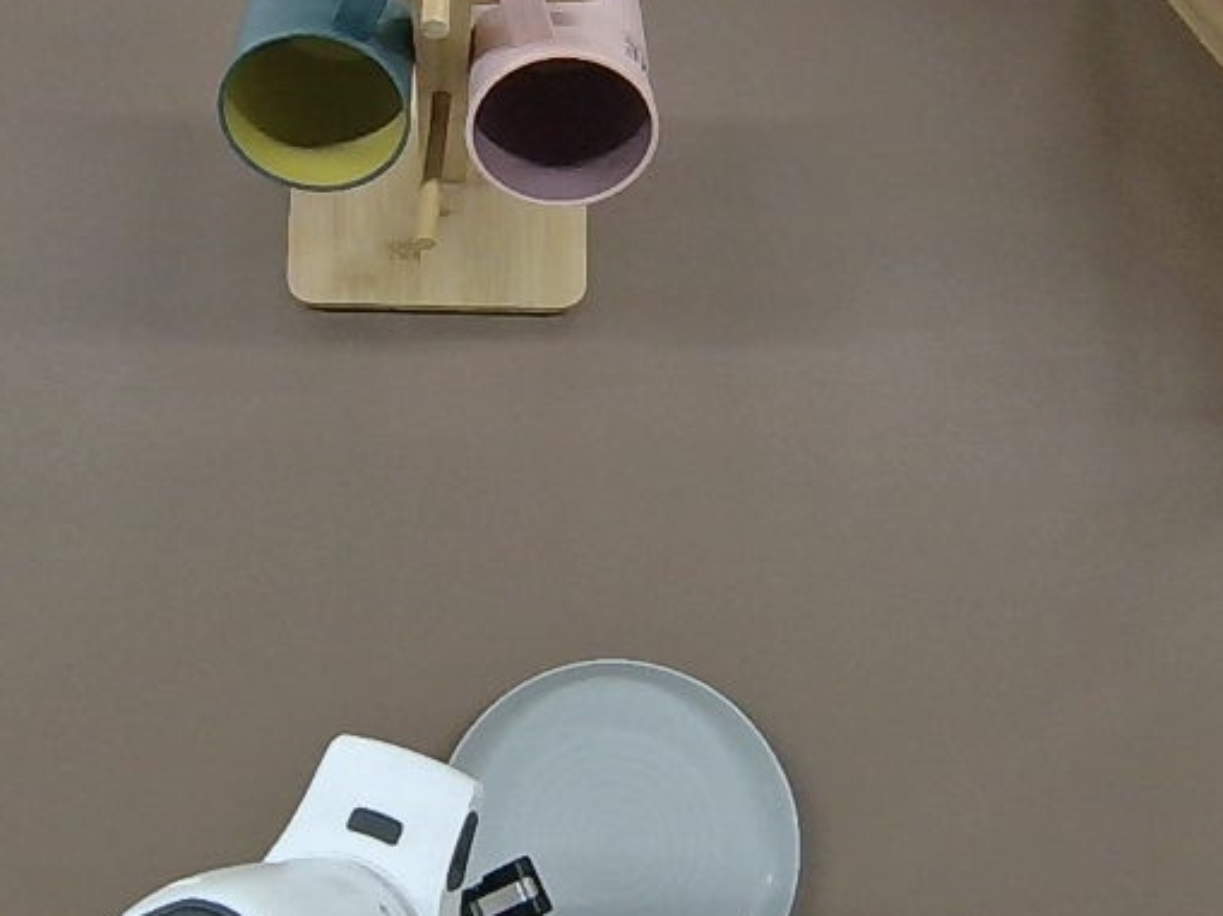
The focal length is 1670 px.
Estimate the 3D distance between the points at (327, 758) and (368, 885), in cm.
6.5
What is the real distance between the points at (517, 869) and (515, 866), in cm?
0.2
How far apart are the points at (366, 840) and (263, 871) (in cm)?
8.9
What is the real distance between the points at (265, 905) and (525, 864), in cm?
24.2
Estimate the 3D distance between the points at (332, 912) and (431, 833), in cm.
9.0
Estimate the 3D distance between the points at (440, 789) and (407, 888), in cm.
4.0
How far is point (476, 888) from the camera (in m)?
0.73
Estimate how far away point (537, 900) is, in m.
0.74
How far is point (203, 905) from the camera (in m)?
0.52
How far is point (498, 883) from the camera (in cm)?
75.5
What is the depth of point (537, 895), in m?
0.74
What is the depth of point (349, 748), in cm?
66.0
